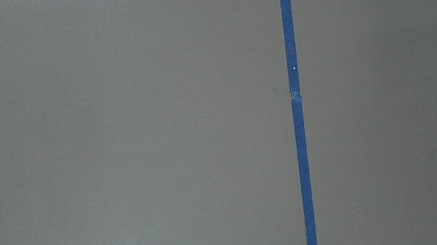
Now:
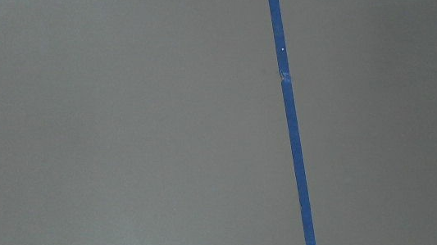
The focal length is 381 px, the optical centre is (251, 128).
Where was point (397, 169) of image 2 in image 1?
[404, 193]
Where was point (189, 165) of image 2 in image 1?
[195, 180]
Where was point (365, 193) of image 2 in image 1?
[371, 217]
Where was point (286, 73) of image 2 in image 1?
[297, 92]
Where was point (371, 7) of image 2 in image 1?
[385, 30]
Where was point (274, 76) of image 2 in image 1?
[284, 95]
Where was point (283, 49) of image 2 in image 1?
[294, 68]
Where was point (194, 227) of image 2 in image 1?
[197, 243]
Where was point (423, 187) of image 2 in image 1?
[430, 213]
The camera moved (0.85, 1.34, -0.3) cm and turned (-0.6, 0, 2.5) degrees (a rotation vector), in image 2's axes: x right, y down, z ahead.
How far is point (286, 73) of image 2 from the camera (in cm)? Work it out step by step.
Same point in image 1: (297, 92)
Lens distortion: small
Corrected for the turn = (297, 92) rotated by (0.6, 0, -2.5) degrees = (295, 86)
Disparity in y = 86 - 73 = 13 px
Pixels from centre = 86 - 128 = -42 px
Depth = (focal length * move down - pixels from centre * move ahead) / disparity = (381 * 1.34 - (-42) * (-0.3)) / 13 = (510.54 - 12.6) / 13 = 497.94 / 13 = 38.3 cm
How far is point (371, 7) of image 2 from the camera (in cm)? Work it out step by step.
Same point in image 1: (385, 30)
Lens distortion: small
Corrected for the turn = (385, 30) rotated by (0.6, 0, -2.5) degrees = (381, 20)
Disparity in y = 20 - 7 = 13 px
Pixels from centre = 20 - 128 = -108 px
Depth = (focal length * move down - pixels from centre * move ahead) / disparity = (381 * 1.34 - (-108) * (-0.3)) / 13 = (510.54 - 32.4) / 13 = 478.14 / 13 = 36.8 cm
